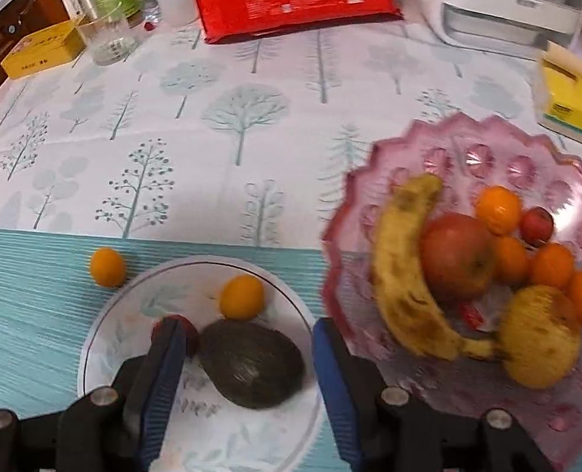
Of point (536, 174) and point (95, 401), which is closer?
point (95, 401)

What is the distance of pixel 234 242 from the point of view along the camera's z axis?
1.008 feet

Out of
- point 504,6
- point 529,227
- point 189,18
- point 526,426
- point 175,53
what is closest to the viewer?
point 526,426

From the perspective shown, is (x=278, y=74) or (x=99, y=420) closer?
(x=99, y=420)

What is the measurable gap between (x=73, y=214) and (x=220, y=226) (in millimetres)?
169

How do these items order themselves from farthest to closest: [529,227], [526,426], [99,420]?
[529,227] → [526,426] → [99,420]

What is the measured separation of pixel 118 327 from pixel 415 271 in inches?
9.23

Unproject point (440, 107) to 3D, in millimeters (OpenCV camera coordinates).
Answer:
(174, -145, 375)

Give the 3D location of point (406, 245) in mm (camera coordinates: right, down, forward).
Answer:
(75, 6, 226)

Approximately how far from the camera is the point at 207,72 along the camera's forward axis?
43.4 centimetres

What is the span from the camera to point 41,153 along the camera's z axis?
0.391 m

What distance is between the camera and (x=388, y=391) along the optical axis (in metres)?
0.081

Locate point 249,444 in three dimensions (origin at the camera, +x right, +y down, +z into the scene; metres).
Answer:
(-0.025, 0.148, 0.226)

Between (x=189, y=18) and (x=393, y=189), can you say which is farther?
(x=189, y=18)

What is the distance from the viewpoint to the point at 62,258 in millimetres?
310

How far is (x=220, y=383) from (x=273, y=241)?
0.428ft

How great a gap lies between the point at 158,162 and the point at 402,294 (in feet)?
0.909

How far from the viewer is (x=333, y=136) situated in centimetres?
36.1

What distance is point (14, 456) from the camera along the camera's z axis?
49 mm

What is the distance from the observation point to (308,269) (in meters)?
0.292

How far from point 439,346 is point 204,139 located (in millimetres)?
300

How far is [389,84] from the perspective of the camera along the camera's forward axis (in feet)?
1.302

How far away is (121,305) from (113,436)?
244 mm
